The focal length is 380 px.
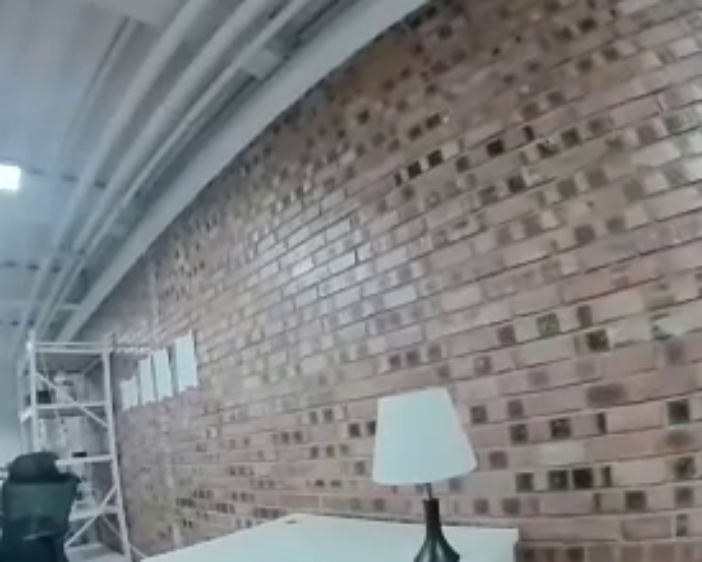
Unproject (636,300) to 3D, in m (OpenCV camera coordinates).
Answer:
(0.626, 0.012, 0.775)

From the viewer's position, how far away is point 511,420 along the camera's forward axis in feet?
2.887

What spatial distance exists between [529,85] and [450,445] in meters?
0.954

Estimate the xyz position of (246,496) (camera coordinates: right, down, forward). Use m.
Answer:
(-0.432, 0.898, 1.400)

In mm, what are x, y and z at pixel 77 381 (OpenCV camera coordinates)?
(-2411, 789, 2807)

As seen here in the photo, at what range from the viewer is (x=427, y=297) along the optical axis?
1092mm

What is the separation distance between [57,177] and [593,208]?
305.1 centimetres

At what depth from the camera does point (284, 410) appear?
135.3 cm

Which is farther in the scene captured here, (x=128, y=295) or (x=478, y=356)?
(x=128, y=295)

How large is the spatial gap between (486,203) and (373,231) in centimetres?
35.9

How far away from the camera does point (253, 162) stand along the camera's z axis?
1.741 m

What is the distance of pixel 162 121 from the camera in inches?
66.07

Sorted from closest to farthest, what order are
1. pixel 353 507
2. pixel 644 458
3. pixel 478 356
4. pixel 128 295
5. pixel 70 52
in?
pixel 644 458, pixel 478 356, pixel 353 507, pixel 70 52, pixel 128 295

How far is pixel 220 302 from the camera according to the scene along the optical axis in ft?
5.659

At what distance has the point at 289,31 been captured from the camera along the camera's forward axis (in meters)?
1.748

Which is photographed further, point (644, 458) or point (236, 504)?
point (236, 504)

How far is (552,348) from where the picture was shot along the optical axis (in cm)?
86.4

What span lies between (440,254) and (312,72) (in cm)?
101.1

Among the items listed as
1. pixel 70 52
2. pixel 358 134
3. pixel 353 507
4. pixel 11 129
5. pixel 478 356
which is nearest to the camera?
pixel 478 356

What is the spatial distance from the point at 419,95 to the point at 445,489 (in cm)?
117.7

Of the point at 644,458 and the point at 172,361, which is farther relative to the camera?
the point at 172,361

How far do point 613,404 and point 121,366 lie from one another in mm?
2838

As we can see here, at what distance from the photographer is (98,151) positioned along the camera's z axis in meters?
1.755
